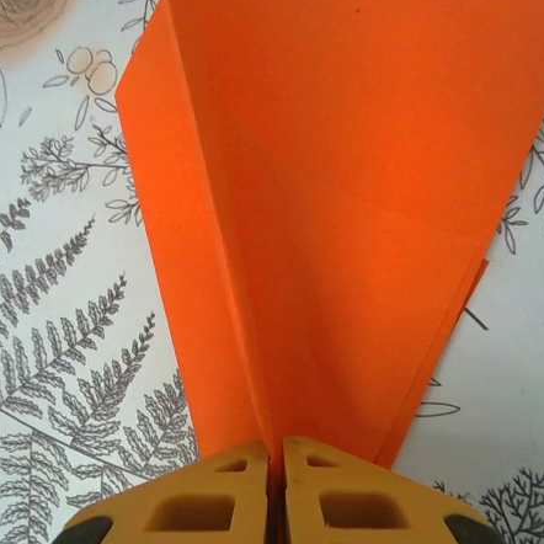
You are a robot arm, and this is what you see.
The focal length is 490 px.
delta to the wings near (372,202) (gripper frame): 1.9 cm to the right; 4.4 cm up; 2.7 cm forward
